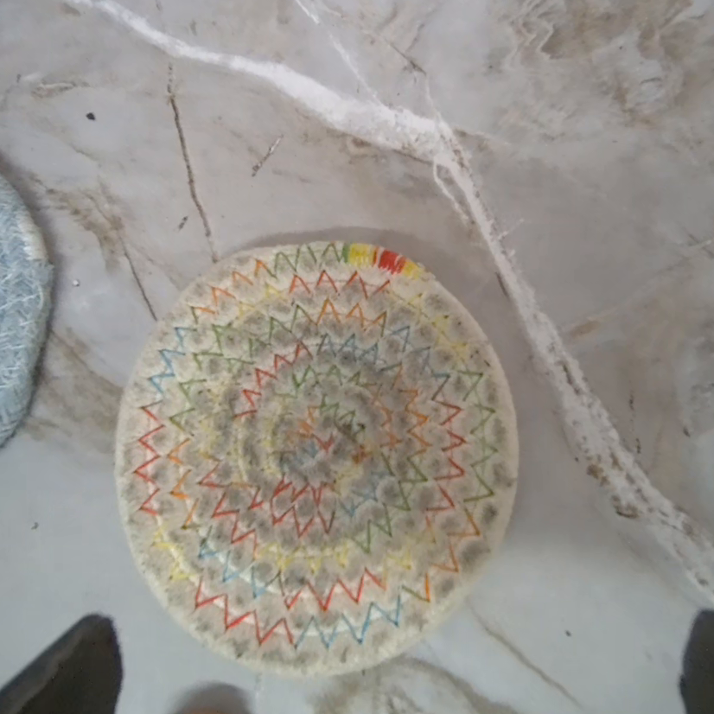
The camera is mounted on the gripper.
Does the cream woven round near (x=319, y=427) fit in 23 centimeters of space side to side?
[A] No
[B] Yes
[B]
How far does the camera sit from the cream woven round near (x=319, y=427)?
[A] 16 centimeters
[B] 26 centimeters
[A]
